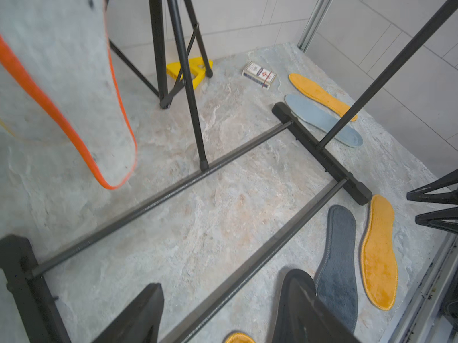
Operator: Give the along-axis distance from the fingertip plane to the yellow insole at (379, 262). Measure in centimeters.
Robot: 21.0 cm more.
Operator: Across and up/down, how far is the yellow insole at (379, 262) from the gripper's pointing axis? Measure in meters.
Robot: It's 0.306 m to the right and 0.225 m down.
